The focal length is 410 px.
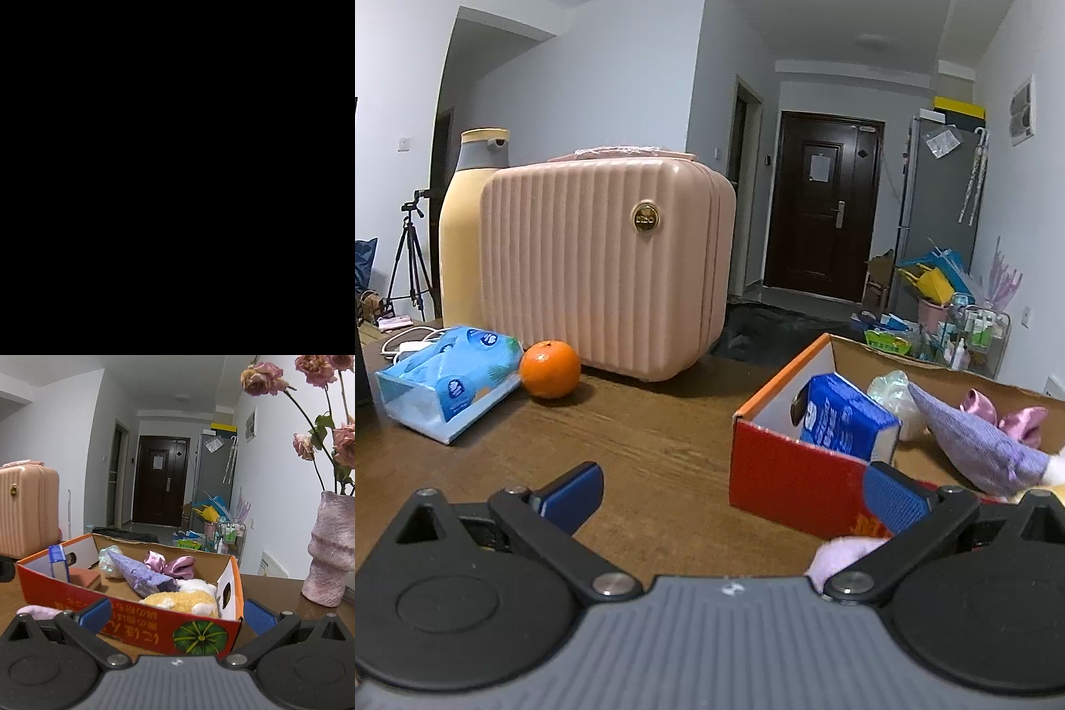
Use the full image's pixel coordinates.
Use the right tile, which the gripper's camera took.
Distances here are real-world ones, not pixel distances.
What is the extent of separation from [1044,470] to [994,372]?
1.83m

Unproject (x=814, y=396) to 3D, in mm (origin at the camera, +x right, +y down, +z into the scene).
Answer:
(72, 28, 272)

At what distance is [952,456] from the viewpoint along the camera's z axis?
29.1cm

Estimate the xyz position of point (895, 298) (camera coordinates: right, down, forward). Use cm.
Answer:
(132.4, -40.8, 269.4)

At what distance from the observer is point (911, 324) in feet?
8.27

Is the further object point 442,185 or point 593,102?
point 442,185

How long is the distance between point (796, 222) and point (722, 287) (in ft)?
14.44

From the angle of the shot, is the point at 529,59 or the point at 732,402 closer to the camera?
the point at 732,402

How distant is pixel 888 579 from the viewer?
0.06 metres

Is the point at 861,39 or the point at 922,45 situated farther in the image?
the point at 861,39

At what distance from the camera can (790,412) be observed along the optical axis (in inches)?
12.66

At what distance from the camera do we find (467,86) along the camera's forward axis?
2.97 m

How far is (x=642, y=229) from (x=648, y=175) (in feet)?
0.17

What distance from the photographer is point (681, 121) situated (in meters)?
2.41

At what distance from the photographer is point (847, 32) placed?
2.68 m

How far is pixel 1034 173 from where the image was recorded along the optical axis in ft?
4.31

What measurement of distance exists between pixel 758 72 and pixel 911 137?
1865 millimetres
